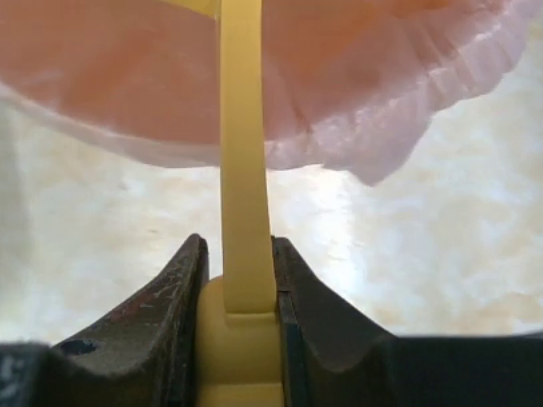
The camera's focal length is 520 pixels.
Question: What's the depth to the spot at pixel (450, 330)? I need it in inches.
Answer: 17.5

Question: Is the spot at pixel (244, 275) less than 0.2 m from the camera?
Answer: Yes

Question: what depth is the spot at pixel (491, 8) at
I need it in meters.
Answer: 0.154

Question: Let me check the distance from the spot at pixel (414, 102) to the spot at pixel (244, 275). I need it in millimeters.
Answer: 87

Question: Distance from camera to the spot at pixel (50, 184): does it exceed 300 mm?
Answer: Yes

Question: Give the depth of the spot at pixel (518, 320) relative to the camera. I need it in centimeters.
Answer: 44.9

